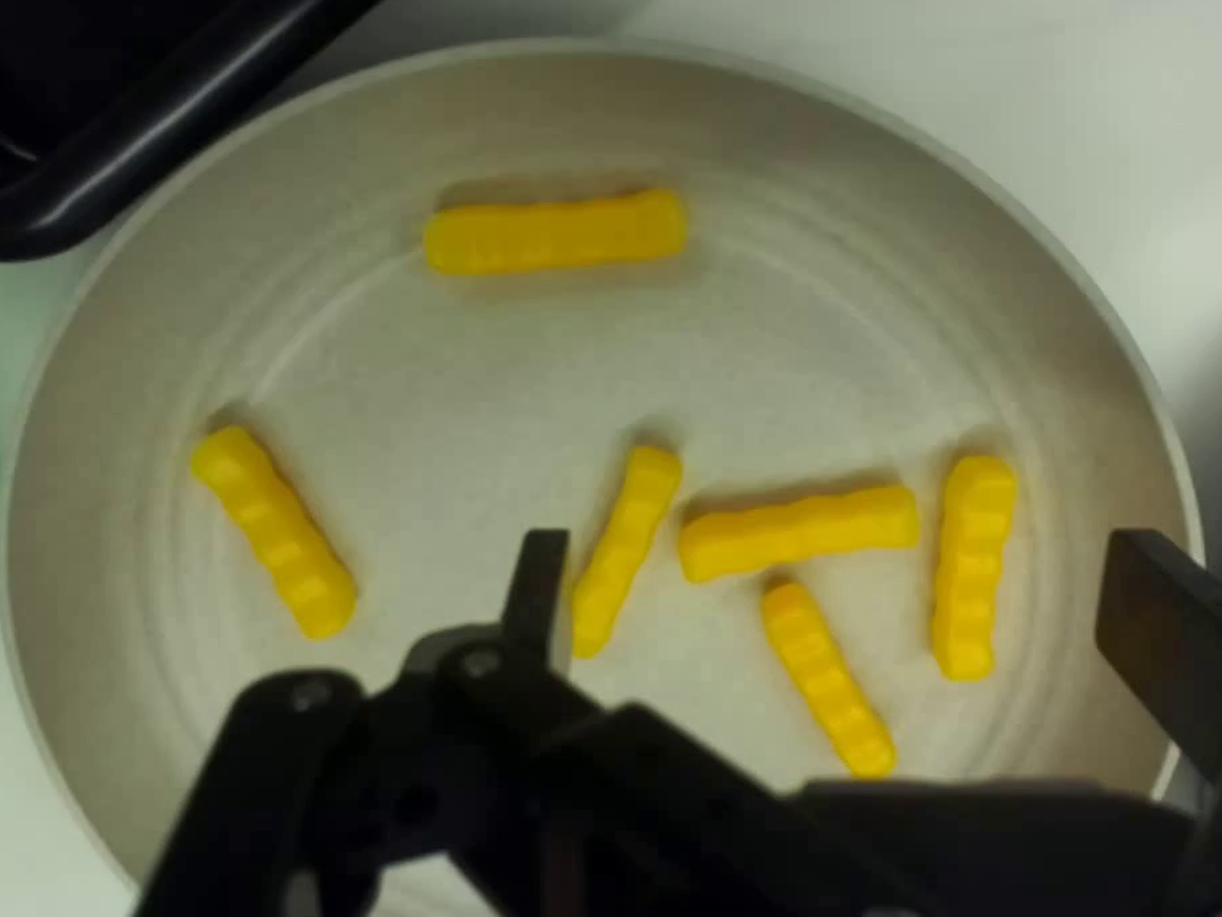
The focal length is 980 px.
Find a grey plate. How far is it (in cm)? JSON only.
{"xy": [491, 369], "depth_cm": 22.2}
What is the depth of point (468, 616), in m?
0.244
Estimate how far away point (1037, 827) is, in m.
0.091
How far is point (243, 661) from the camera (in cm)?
24.8
